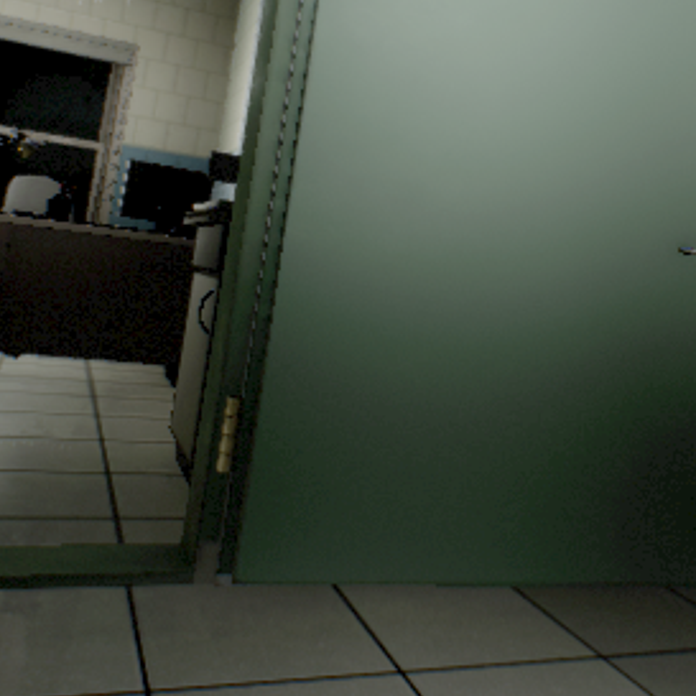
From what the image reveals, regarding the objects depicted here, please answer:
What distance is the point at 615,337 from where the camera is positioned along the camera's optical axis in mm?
2288

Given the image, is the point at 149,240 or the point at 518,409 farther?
the point at 149,240

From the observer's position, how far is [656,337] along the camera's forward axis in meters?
2.32

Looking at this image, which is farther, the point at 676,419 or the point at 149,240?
the point at 149,240

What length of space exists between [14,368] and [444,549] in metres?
3.62

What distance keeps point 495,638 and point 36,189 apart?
5026 millimetres

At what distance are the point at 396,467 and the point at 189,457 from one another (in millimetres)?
952

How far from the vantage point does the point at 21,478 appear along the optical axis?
292 cm

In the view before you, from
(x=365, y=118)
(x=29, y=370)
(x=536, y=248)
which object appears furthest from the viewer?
(x=29, y=370)

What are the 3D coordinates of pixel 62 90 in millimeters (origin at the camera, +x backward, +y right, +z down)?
(-6670, -2330, -2146)

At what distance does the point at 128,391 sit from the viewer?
15.6 ft

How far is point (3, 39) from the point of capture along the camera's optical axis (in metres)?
6.29

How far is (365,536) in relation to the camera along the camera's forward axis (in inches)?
85.9

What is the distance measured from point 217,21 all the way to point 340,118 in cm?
537

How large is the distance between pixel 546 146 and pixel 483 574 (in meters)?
1.15

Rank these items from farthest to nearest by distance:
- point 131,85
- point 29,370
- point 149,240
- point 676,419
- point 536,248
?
1. point 131,85
2. point 29,370
3. point 149,240
4. point 676,419
5. point 536,248

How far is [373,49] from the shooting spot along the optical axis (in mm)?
2028

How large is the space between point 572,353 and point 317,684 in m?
1.05

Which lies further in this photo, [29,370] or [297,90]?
[29,370]

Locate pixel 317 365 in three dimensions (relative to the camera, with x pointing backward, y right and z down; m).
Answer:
(-2.10, -0.07, 0.03)

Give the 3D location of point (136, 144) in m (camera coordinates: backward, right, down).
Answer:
(-6.74, -1.73, -1.72)

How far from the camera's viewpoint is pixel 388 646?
6.39 feet

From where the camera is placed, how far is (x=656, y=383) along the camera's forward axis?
2.33 metres
